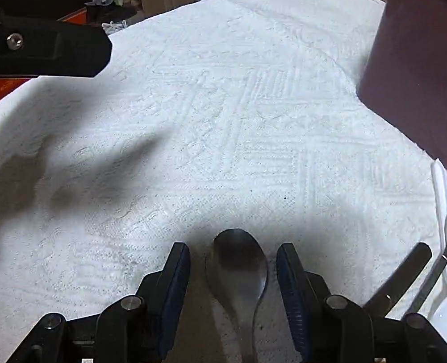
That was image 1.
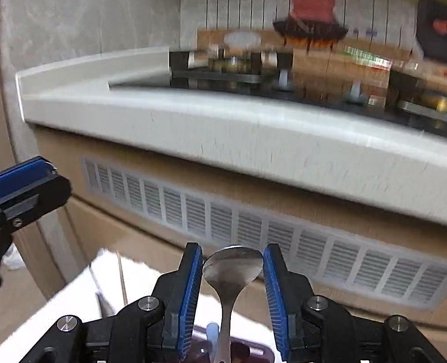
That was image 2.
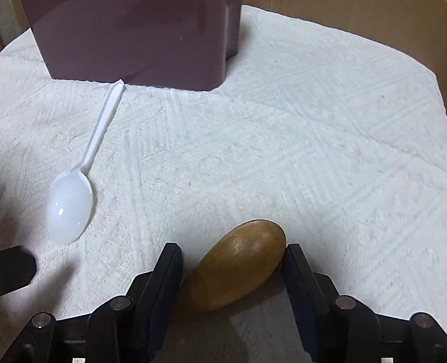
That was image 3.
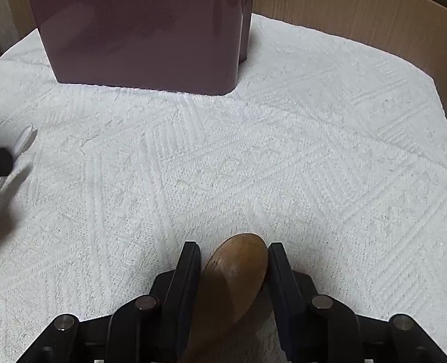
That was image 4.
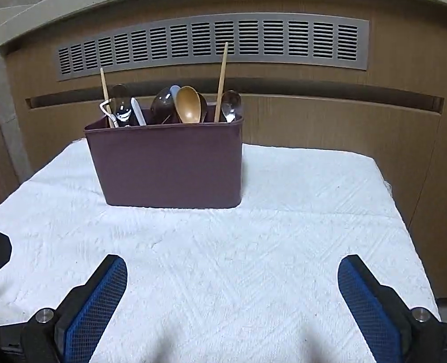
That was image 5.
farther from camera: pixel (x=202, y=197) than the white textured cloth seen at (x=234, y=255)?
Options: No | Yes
Yes
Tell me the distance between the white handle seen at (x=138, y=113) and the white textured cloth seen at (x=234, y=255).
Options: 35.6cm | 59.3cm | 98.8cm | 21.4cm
21.4cm
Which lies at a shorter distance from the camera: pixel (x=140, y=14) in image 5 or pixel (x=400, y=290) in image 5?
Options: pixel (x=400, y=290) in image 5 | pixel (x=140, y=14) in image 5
pixel (x=400, y=290) in image 5
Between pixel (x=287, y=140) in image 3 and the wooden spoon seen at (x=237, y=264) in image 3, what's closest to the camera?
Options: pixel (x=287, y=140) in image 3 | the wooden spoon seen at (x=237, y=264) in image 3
the wooden spoon seen at (x=237, y=264) in image 3
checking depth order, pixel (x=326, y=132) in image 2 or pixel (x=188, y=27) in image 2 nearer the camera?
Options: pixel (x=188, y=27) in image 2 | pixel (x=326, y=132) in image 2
pixel (x=326, y=132) in image 2
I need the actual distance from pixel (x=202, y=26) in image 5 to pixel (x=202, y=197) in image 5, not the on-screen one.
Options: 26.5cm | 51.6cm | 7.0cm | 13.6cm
26.5cm
